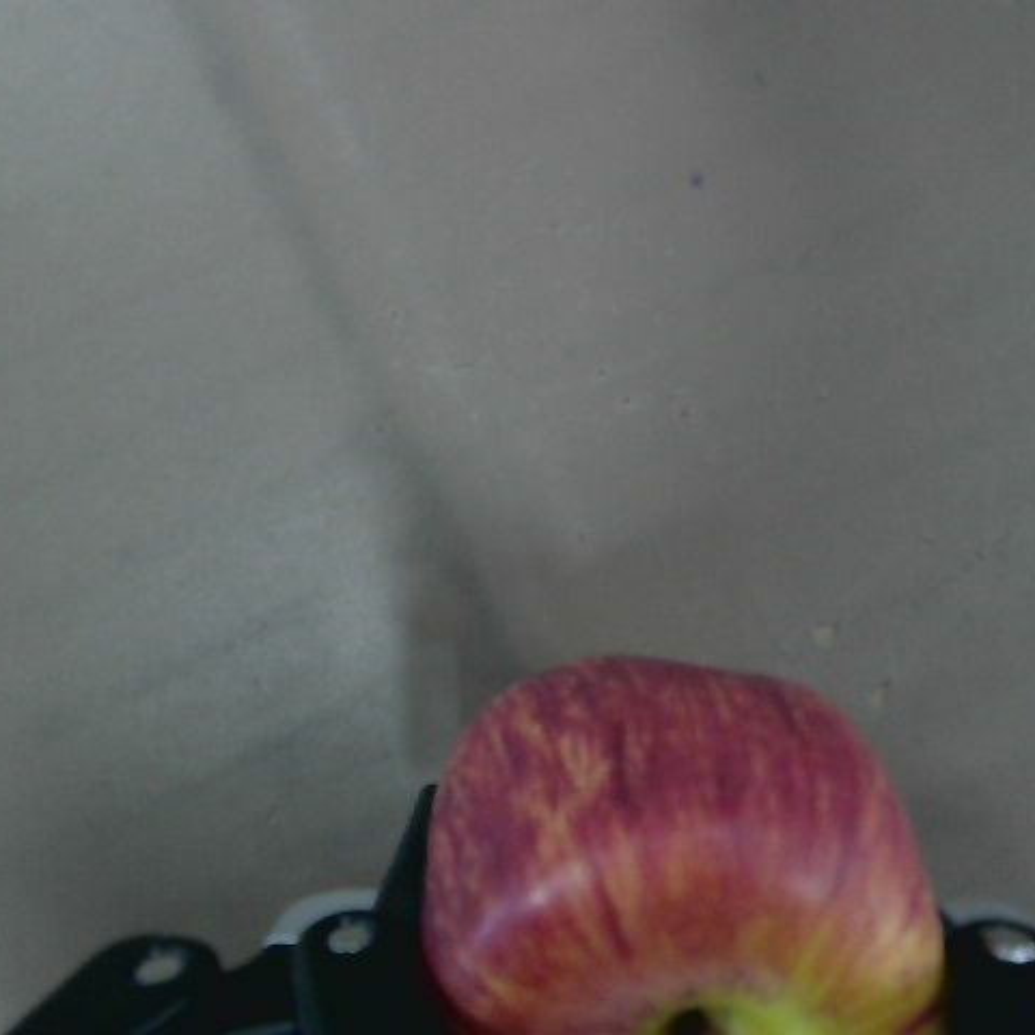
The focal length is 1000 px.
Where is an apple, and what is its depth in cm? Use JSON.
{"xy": [671, 850], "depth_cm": 10.3}
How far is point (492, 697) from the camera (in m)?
0.16
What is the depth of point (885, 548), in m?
0.16
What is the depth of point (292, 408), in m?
0.16
